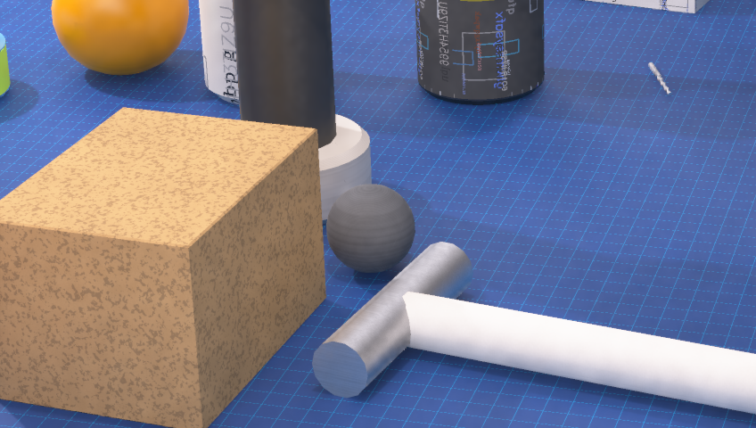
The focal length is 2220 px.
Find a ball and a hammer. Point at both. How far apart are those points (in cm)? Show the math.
Ball: at (370, 228), depth ≈ 104.6 cm
Hammer: at (520, 341), depth ≈ 95.9 cm
Offset in the image plane ≈ 8.1 cm
Depth offset = 104.6 - 95.9 = 8.7 cm
Total distance = √(offset in the image plane² + depth offset²) = √(8.1² + 8.7²) = 11.9 cm
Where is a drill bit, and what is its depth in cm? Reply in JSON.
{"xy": [659, 78], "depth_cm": 129.5}
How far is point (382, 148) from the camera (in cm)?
121.7
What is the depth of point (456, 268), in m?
1.025
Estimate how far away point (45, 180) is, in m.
0.968
